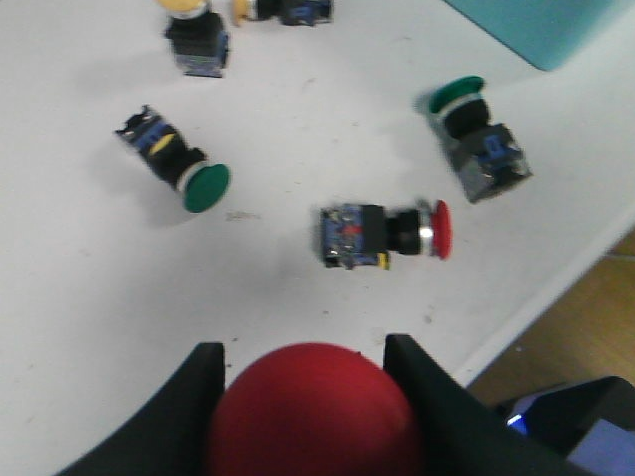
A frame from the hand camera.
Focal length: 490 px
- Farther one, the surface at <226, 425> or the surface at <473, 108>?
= surface at <473, 108>
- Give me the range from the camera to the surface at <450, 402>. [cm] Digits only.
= 7.9
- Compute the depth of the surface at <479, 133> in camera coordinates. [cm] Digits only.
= 30.0
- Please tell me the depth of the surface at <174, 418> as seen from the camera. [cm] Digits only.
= 7.5
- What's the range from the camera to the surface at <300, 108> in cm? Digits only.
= 35.9
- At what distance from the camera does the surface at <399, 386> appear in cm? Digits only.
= 9.9
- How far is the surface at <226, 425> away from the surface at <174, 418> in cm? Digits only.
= 1.1
